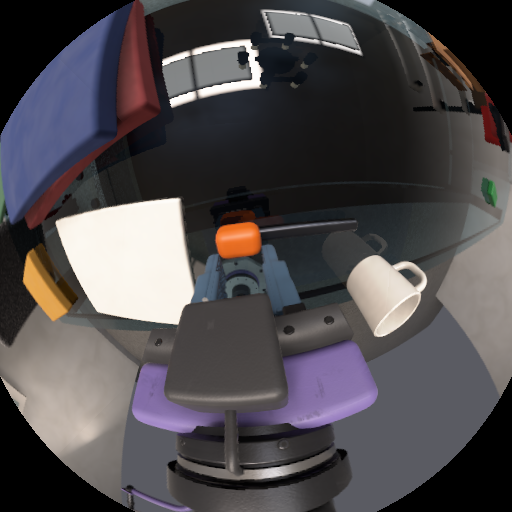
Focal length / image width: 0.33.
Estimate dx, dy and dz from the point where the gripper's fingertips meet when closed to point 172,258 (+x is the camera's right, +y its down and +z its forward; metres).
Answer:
(-0.076, -0.003, 0.008)

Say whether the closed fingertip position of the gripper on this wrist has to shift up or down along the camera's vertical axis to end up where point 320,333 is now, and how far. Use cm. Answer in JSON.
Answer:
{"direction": "down", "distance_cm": 2.5}

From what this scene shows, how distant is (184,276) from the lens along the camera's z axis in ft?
0.585

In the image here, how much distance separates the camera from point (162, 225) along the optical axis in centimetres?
14.6

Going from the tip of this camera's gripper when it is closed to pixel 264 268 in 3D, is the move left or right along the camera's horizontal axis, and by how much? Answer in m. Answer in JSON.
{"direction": "right", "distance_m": 0.018}

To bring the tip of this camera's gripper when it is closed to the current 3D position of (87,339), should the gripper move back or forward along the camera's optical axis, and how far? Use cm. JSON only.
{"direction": "forward", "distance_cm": 93.3}

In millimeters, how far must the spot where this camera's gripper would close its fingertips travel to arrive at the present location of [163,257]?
87

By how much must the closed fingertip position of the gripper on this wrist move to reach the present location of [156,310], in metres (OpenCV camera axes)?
(-0.129, 0.072, 0.047)

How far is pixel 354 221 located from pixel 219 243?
132mm

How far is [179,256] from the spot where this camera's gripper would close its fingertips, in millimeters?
68

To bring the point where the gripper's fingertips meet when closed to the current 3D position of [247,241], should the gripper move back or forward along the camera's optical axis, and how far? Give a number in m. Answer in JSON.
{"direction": "back", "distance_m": 0.023}

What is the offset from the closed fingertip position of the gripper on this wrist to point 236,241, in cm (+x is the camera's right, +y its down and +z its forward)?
(-0.3, -1.7, -2.4)

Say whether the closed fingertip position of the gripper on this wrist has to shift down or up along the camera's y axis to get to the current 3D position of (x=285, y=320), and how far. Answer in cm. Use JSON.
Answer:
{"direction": "down", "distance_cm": 2.2}

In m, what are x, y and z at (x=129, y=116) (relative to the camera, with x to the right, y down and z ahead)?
(-0.096, -0.106, 0.072)

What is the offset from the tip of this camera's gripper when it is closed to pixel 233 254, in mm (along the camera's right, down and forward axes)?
(-7, -7, -17)

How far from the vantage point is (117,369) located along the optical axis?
136.0cm

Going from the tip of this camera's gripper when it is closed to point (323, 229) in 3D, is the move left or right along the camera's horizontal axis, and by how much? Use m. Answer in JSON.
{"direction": "right", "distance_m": 0.076}

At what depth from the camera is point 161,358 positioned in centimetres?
5.7
